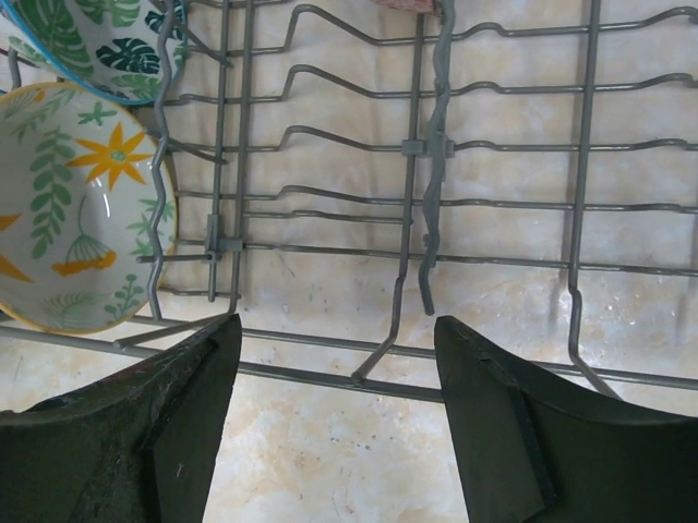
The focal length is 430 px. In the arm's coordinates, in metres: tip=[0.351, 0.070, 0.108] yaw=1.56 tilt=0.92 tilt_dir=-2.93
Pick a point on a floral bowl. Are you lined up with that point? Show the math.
Floral bowl: pixel (98, 44)
Spot straight below the gripper: (387, 303)
Gap right in the picture ~ -0.165 m
Gap up in the picture ~ 0.151 m
Picture right, in the arm's axes = (cos(yaw), sin(yaw)) = (cos(1.56), sin(1.56)) = (0.011, 1.000)
Picture up, in the arm's axes = (-sin(yaw), cos(yaw)) = (-1.000, 0.011)
Move = gap right * picture right + gap up * picture up = -0.165 * (0.011, 1.000) + 0.151 * (-1.000, 0.011) = (-0.153, -0.163) m
Target = tip + move = (0.351, 0.070) + (-0.153, -0.163) = (0.198, -0.093) m
Distance to move = sqrt((-0.153)**2 + (-0.163)**2) = 0.224 m
Lined up (within 0.02 m)? 0.224 >= 0.02, so no
